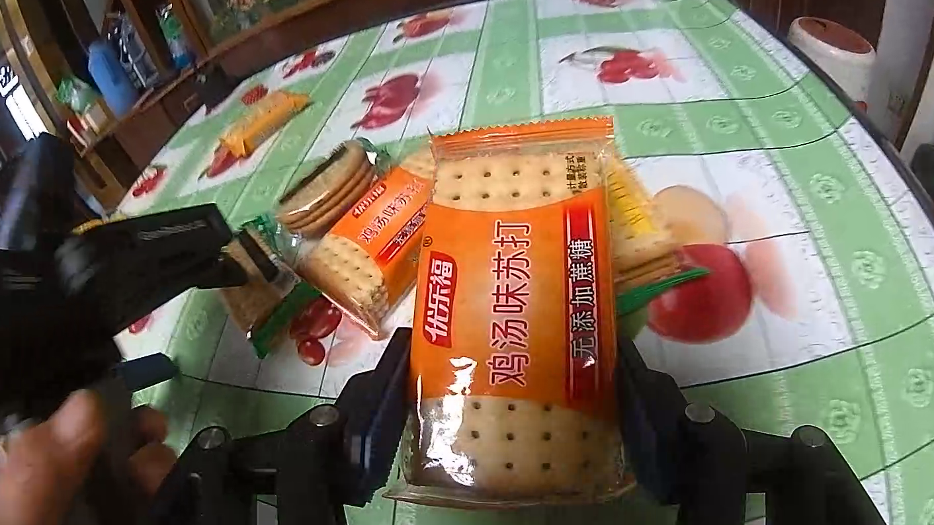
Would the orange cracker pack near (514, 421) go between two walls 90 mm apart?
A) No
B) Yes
B
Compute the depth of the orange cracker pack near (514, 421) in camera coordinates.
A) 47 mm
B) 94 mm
B
